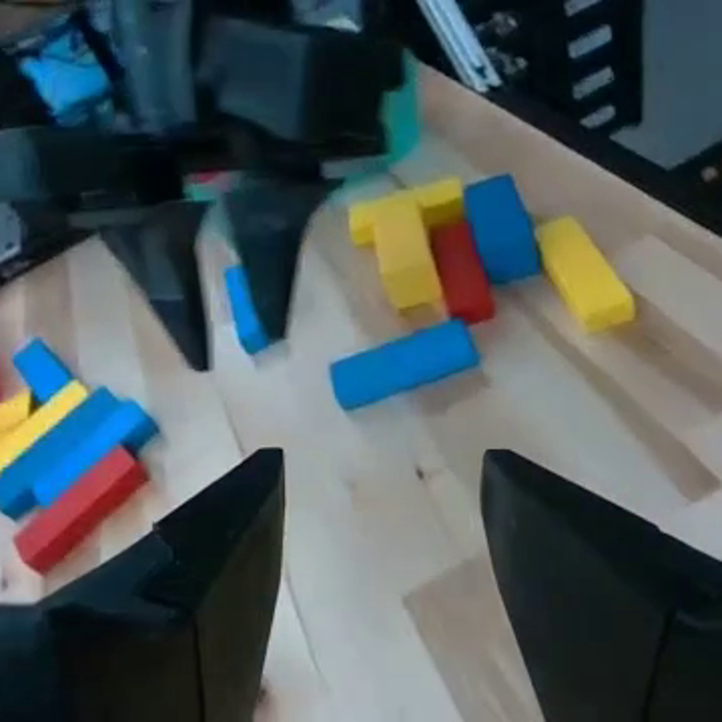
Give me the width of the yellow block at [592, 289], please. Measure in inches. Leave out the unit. 1
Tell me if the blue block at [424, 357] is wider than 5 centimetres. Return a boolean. False
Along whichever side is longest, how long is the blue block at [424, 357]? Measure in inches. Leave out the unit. 3
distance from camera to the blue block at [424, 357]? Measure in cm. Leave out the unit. 33
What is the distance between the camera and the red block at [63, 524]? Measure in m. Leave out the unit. 0.34
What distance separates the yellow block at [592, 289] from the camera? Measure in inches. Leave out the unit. 13
